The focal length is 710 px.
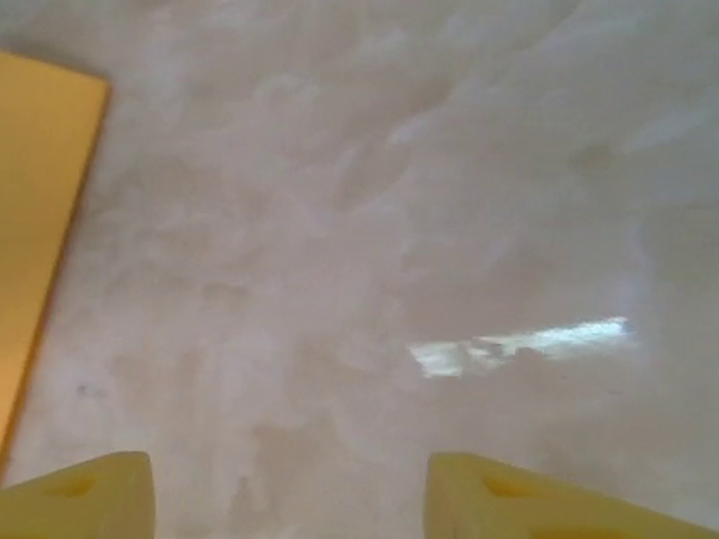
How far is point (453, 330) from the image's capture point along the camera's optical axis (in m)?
0.204

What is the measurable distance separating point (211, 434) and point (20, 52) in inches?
6.98

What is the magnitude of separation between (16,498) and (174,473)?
16.9 cm

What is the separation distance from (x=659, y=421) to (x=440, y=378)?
5.5cm

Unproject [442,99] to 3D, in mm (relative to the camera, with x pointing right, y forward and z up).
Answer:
(24, 209, 50)

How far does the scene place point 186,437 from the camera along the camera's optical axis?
235mm

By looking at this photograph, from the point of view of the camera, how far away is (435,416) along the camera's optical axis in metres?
0.205

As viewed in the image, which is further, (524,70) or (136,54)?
(136,54)

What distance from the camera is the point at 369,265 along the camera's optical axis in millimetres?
215

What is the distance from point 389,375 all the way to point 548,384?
0.044 meters

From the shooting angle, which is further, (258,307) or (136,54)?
(136,54)

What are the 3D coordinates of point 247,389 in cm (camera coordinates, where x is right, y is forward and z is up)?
(-3.6, 22.7, -3.8)

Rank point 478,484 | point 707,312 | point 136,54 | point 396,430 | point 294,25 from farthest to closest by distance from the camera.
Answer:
point 136,54 > point 294,25 > point 396,430 > point 707,312 > point 478,484

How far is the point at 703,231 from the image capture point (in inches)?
7.19

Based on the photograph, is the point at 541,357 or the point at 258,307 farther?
the point at 258,307

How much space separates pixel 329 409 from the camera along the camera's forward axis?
0.217m

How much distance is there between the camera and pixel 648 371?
18.6 centimetres

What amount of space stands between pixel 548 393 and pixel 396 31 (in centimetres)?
11.5

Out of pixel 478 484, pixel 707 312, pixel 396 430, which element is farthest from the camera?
pixel 396 430

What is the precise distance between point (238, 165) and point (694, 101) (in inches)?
5.32

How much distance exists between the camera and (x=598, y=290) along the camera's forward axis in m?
0.191

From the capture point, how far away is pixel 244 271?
23.0 centimetres

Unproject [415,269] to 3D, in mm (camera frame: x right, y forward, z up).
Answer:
(16, 209, 0)
